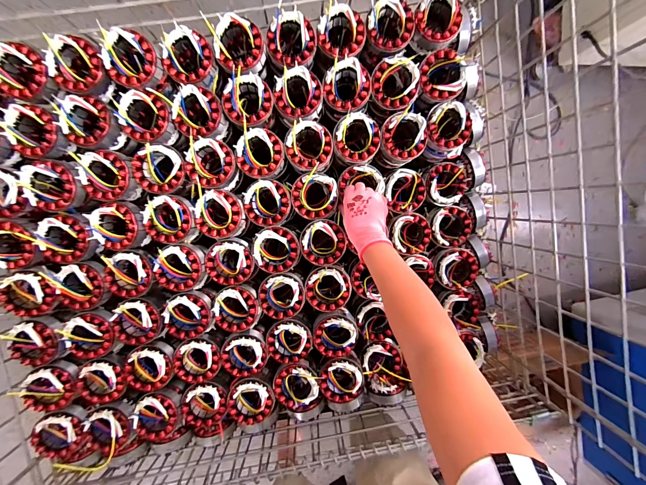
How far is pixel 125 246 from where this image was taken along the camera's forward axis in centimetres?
51.9

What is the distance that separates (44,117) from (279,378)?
0.603 meters

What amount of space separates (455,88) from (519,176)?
0.621 metres

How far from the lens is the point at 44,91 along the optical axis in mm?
483

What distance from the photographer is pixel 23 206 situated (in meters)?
0.505

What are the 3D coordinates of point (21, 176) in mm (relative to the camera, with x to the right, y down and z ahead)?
(-498, -109, 484)

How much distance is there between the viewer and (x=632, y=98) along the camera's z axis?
3.073 feet

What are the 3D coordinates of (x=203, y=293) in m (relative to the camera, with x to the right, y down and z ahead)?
(-0.234, 0.099, 0.575)

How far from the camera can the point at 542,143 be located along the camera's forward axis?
38.62 inches

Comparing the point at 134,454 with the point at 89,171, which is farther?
the point at 134,454

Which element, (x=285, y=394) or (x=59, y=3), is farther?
(x=285, y=394)

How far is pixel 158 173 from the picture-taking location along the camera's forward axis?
1.801 feet

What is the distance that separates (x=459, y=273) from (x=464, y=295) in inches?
1.99

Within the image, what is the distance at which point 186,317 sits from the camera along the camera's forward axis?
575mm

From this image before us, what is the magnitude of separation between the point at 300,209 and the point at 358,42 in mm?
310

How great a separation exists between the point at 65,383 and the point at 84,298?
159mm

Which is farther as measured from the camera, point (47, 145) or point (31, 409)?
point (31, 409)

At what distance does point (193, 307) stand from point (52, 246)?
0.858 feet

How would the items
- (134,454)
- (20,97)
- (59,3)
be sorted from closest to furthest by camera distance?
(59,3) < (20,97) < (134,454)

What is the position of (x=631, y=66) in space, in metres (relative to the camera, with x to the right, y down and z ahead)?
(0.946, -0.541, 0.901)

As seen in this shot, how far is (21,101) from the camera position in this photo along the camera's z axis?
1.605 ft

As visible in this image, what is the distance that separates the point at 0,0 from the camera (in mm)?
387

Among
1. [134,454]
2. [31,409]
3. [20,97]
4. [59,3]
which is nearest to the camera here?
[59,3]
